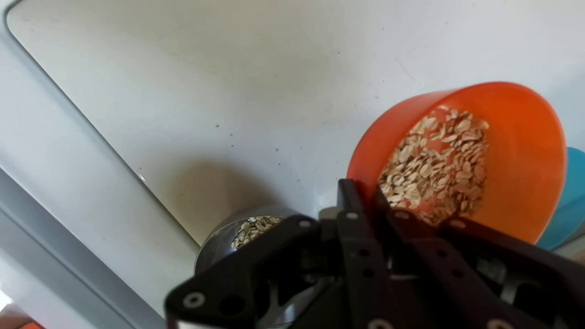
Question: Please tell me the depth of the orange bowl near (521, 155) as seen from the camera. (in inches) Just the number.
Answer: 7.5

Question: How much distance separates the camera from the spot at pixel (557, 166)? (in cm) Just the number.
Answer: 17.8

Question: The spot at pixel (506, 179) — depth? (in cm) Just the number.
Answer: 19.9

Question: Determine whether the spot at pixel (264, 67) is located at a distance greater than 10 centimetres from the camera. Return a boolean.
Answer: true

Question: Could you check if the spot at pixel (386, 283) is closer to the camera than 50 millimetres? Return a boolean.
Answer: false

